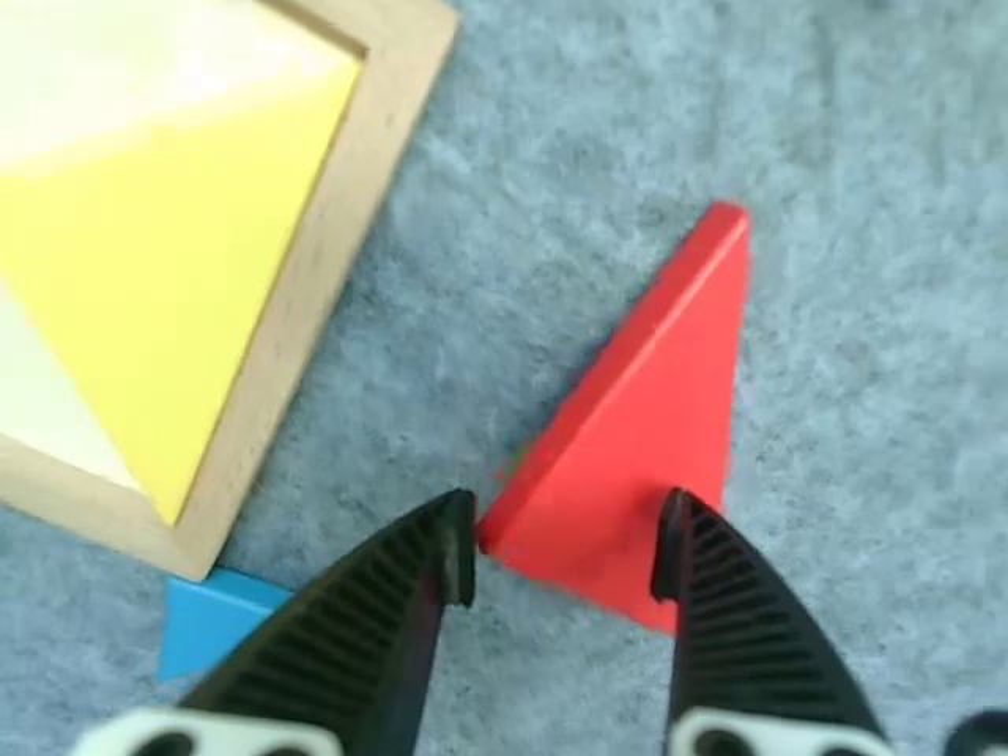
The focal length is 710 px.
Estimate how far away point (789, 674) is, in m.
0.083
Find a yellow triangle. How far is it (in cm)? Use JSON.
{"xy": [145, 235], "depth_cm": 11.2}
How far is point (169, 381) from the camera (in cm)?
12.4
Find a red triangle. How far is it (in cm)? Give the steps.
Position in the image: (641, 429)
Edges: (572, 589), (731, 205)
Apparent size = sqrt((731 - 572)**2 + (589 - 205)**2) = 416 px
True size ~ 7.4 cm
Depth = focal length * true size / apparent size = 710 * 7.4 / 416 = 12.6 cm
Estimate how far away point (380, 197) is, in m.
0.108
